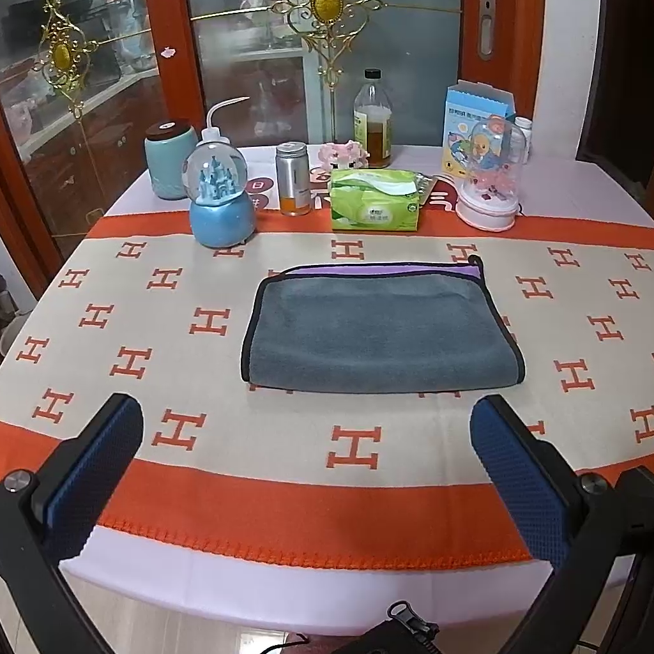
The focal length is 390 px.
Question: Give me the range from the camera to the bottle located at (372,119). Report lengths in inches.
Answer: 27.4 in

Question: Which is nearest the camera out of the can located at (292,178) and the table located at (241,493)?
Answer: the table

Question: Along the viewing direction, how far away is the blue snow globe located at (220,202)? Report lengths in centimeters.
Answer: 54.9 cm

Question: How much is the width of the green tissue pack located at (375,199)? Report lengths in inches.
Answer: 5.2 in

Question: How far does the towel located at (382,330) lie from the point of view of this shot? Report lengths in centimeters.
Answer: 43.4 cm

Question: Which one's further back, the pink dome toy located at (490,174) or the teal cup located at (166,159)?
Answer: the teal cup

